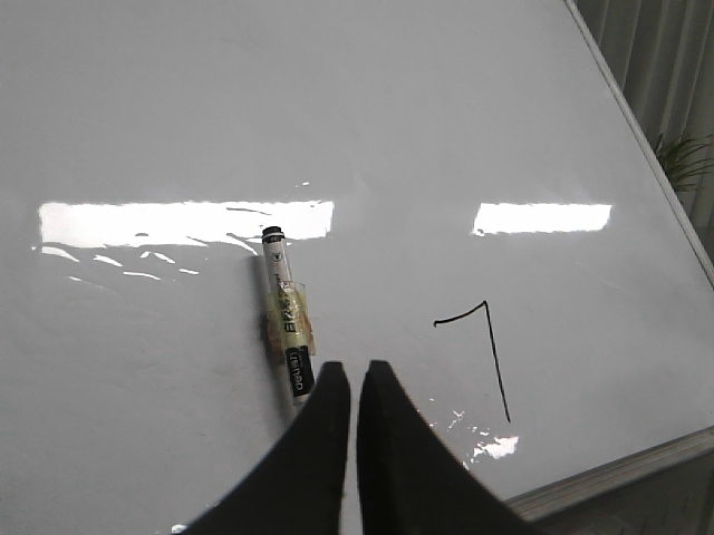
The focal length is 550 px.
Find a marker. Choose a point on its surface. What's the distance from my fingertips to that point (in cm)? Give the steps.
Where the fingertips would meet: pixel (355, 401), depth ≈ 11.6 cm
Marker: pixel (288, 317), depth ≈ 33.1 cm
Ahead = object depth - fingertip depth = 33.1 - 11.6 = 21.5 cm
Right of the fingertips ≈ -4.1 cm
Down from the fingertips ≈ 1.0 cm
Total distance = √(ahead² + right² + down²) = √(21.5² + (-4.1)² + 1.0²) = 21.9 cm
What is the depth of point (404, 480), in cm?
7.2
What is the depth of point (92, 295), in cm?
29.7
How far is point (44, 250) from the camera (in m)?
0.30
